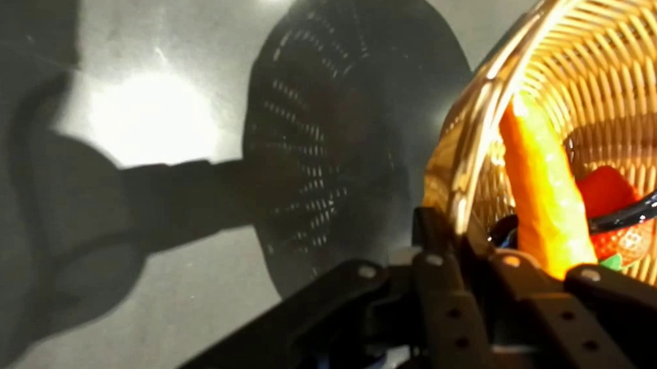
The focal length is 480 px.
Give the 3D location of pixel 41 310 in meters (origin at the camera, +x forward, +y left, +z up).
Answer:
(0.215, 0.123, -0.054)

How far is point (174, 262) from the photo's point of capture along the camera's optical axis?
9.38 inches

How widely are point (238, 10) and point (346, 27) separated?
6.0 centimetres

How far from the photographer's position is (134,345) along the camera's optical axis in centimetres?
23.6

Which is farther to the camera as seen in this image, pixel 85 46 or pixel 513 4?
pixel 513 4

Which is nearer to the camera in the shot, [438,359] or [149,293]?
[438,359]

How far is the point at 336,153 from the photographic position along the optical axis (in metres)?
0.272

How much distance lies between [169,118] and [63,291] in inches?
3.49

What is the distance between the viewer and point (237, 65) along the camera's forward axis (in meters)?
0.238

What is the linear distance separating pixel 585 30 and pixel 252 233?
18.0 centimetres

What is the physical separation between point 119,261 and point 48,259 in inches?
1.06

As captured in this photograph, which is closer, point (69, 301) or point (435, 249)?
point (435, 249)

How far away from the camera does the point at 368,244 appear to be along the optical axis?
293mm

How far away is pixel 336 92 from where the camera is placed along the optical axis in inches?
10.47

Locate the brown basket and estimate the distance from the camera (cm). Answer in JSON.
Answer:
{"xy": [637, 65], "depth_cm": 19.0}

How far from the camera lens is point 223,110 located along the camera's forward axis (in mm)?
238

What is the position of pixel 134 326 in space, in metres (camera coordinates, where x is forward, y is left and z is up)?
(0.235, 0.092, -0.068)

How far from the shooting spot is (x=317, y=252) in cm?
27.6
